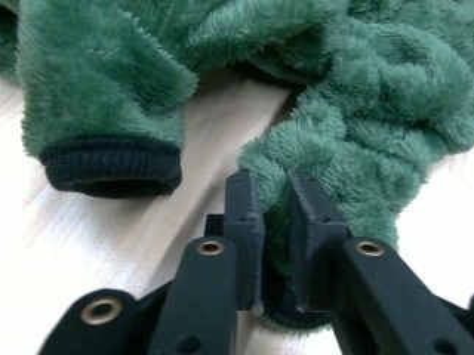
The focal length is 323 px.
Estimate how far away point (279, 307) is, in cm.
8.7
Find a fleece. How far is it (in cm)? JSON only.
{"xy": [372, 112], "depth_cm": 11.0}
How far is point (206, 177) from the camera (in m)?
0.128
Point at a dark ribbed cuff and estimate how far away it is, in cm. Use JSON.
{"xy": [108, 162], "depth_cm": 9.1}
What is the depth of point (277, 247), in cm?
9.3
